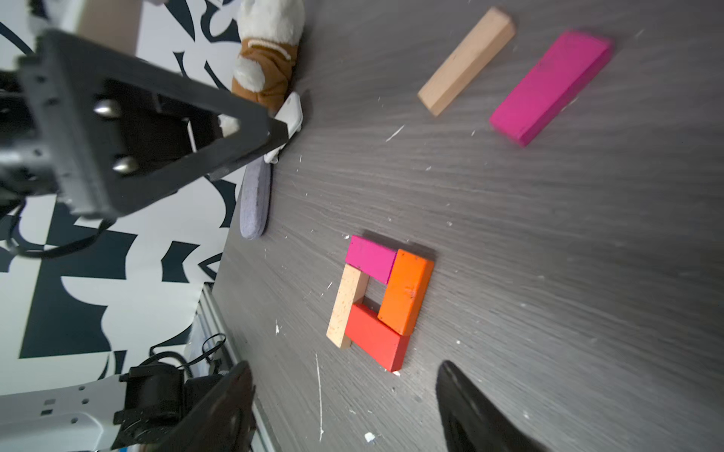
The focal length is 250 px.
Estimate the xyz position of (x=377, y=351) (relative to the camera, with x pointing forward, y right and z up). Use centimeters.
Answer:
(21.6, 2.4, -9.9)

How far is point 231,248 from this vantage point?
1.871ft

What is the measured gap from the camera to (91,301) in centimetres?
54.7

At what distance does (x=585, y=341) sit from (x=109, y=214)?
23.8cm

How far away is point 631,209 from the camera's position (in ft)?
0.434

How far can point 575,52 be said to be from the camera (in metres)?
0.148

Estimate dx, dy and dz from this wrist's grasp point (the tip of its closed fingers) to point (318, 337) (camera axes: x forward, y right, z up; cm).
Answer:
(20.3, -3.7, -7.0)

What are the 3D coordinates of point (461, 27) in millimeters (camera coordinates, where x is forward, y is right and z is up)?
(229, 102, 169)

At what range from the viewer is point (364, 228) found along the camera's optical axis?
275mm

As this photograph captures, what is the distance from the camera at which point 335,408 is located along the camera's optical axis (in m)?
0.259

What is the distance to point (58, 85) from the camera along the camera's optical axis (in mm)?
92

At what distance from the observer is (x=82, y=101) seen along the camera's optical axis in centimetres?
9.5

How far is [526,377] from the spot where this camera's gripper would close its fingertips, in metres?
0.124

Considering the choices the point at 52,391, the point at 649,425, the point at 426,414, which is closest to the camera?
the point at 649,425

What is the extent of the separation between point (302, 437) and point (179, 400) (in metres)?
0.202

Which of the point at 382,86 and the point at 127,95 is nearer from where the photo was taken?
the point at 127,95

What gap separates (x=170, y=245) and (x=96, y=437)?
1.265 ft

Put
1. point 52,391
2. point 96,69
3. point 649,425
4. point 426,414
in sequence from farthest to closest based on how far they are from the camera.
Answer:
point 52,391
point 426,414
point 649,425
point 96,69

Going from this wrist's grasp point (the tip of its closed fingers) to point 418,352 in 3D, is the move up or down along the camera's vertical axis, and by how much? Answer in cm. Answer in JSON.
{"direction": "down", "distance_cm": 4.3}

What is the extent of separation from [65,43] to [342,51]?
348 mm

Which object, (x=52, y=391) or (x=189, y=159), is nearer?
(x=189, y=159)

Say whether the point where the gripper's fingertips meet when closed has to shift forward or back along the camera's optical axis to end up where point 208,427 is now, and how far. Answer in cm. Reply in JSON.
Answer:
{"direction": "back", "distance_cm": 3.4}

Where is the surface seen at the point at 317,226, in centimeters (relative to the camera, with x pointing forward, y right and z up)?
(34.1, -4.2, 0.1)

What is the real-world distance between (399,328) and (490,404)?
5.36 inches

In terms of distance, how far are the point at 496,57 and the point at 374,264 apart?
0.188m

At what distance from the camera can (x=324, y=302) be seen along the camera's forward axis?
0.302 metres

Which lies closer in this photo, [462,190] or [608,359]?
[608,359]
